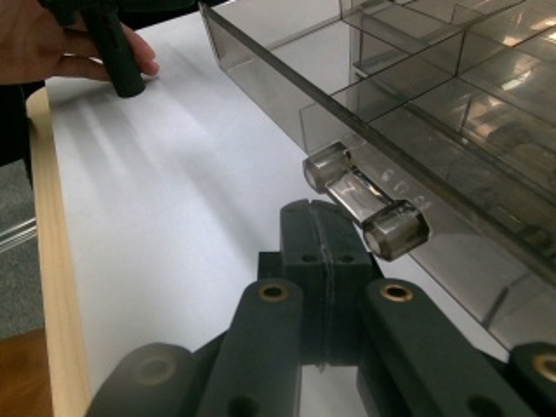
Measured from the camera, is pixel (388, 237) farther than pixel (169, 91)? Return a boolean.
false
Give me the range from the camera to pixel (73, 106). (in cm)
30.9 cm or so.
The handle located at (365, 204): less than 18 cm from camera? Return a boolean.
true
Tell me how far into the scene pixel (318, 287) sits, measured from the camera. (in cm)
About 7.7 cm.
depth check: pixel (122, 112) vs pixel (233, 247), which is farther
I'd go with pixel (122, 112).
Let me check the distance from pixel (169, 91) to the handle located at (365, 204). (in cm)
Approximately 25.2 cm.
